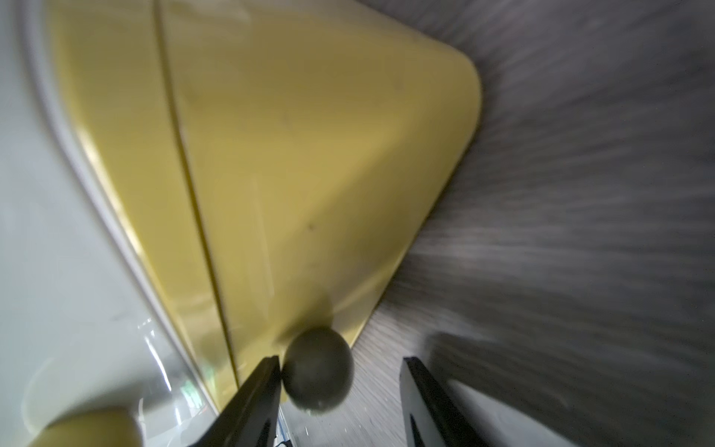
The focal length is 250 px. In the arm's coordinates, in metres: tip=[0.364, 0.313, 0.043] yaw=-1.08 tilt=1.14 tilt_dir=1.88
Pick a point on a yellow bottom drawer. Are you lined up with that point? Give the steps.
Yellow bottom drawer: pixel (309, 154)
Where the gripper would land if lowered vertically: (347, 367)
Error right in the image ~ 0.023 m (as if seen from straight overhead; perspective puts the point's pixel left of the landing spot)
Error up in the image ~ 0.074 m
Image right, in the arm's axes = (cos(yaw), sin(yaw)) = (cos(-1.08), sin(-1.08)) = (0.471, -0.882)
Image up, in the arm's axes = (-sin(yaw), cos(yaw)) = (0.882, 0.471)
Move = error right * image right + error up * image up = 0.023 * (0.471, -0.882) + 0.074 * (0.882, 0.471) = (0.076, 0.015) m
New position = tip + move = (0.364, 0.313) + (0.076, 0.015) = (0.440, 0.328) m
Distance to move = sqrt(0.076**2 + 0.015**2) = 0.077 m
Lined up (within 0.02 m)? 0.077 >= 0.02, so no
